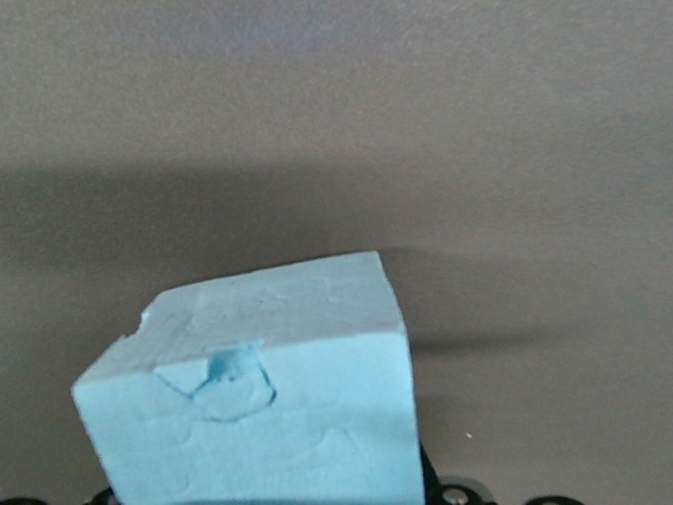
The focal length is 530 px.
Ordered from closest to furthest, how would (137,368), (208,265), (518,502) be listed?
(137,368) < (208,265) < (518,502)

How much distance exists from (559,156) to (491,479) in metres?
0.111

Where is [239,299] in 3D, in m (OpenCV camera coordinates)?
(-0.023, 0.011, 0.122)

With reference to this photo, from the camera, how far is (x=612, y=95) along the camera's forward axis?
142 mm

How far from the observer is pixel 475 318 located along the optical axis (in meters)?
0.161

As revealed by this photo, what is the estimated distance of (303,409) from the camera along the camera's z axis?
0.314 ft

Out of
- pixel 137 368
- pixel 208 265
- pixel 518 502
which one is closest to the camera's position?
pixel 137 368

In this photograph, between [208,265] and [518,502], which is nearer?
[208,265]

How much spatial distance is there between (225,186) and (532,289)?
9.5cm

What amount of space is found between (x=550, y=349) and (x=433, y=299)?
0.042 metres

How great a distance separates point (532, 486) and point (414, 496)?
0.331 ft

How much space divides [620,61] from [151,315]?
13.5cm

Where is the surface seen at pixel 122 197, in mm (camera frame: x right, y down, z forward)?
(-59, -15, 144)

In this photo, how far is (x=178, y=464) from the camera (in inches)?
3.82

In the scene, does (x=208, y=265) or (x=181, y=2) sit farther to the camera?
(x=208, y=265)

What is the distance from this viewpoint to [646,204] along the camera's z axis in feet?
0.498

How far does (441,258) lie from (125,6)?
107mm

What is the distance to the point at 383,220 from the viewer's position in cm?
15.0

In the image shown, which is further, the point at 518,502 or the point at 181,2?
the point at 518,502

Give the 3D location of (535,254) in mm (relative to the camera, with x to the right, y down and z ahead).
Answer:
(58, 1, 155)

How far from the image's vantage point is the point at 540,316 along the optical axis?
0.530ft

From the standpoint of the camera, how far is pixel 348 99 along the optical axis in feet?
0.457

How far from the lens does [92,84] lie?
0.443 ft
